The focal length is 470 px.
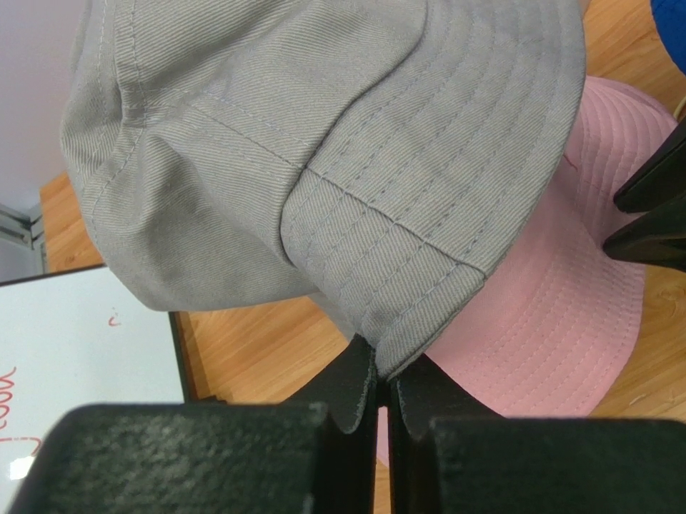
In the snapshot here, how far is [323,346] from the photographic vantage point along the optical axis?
41.4cm

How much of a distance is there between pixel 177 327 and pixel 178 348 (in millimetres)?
23

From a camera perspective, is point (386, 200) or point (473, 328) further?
point (473, 328)

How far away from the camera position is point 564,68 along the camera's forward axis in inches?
4.39

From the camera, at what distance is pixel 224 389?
17.36 inches

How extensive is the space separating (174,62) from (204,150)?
22 millimetres

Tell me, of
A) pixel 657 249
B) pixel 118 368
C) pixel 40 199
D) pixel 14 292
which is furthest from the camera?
pixel 40 199

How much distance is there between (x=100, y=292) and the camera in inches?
18.93

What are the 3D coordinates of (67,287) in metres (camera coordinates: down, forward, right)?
(0.030, 0.481, -0.269)

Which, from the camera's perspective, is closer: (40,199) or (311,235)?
(311,235)

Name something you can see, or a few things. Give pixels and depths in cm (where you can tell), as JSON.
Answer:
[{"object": "grey bucket hat", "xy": [321, 139], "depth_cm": 10.6}, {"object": "pale pink bucket hat", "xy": [558, 310]}]

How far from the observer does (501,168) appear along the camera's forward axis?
10.0 centimetres

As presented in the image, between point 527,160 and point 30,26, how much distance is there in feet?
1.98

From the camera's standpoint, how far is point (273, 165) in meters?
0.11

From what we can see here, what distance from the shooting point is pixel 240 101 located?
0.374 feet

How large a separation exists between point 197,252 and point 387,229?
0.07 meters

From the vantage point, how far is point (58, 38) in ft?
1.78

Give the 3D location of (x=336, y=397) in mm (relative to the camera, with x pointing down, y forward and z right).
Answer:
(24, 80, -1)
